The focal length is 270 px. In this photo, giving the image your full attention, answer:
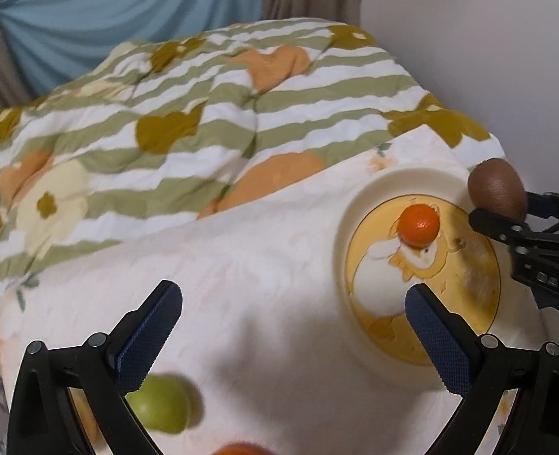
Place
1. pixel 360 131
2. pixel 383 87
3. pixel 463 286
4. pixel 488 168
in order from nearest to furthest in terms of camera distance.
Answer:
pixel 488 168, pixel 463 286, pixel 360 131, pixel 383 87

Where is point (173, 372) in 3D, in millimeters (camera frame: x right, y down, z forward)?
(-89, 122, 186)

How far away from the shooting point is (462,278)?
0.198 m

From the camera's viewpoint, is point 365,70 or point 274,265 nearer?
point 274,265

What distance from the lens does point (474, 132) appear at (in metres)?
0.387

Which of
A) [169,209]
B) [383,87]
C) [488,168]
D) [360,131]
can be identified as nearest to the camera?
[488,168]

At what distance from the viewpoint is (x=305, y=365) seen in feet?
0.611

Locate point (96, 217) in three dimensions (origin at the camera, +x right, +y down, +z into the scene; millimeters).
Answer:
(-389, -14, 467)

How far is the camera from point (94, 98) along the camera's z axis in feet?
1.933

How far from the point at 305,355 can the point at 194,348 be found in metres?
0.090

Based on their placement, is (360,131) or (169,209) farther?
(360,131)

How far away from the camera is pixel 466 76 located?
21.86 inches

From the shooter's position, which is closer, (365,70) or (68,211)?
(68,211)

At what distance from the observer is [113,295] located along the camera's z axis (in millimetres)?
217

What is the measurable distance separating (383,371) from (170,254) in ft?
0.665

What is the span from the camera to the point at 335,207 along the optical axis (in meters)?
0.247

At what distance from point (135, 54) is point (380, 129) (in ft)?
2.988

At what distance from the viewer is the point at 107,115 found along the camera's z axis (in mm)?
574

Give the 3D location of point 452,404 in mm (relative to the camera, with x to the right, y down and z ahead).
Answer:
(145, 158, 154)

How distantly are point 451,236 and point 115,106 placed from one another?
811 mm

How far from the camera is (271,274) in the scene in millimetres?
222

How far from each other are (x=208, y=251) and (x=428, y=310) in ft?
0.625

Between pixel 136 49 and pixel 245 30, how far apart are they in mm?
445
